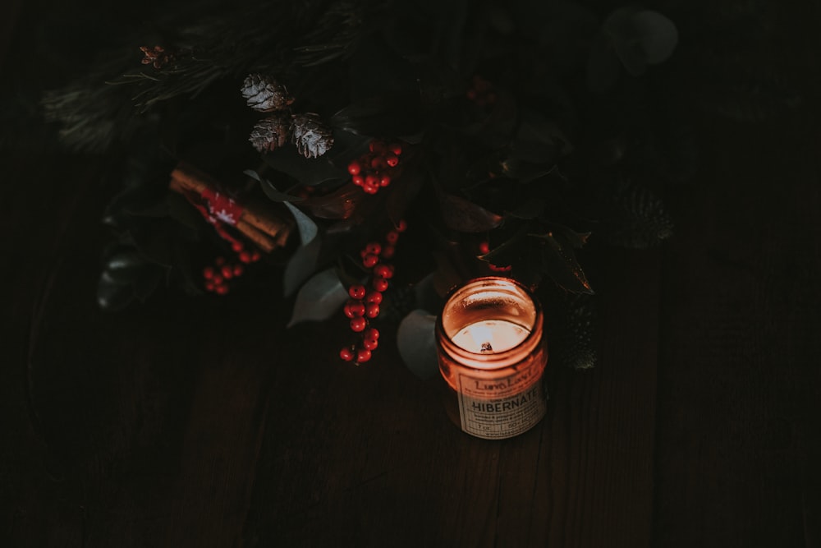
Depth to the cinnamon stick at 250,211, please. Answer in inches.
38.3

does the camera sit more than 22 inches from the small pine cone cluster at 283,119
True or false?
True.

Give the 3D distance separating the red berry cluster at 370,297 and the white label on jar at 500,404. Answer in inches.
4.5

Find the depth of the red berry cluster at 370,297. Answer in inches.
36.9

distance camera the glass candle jar at 492,356
Answer in inches.
34.2

The glass candle jar at 492,356 from the cinnamon stick at 250,211, distance in inches?
8.4

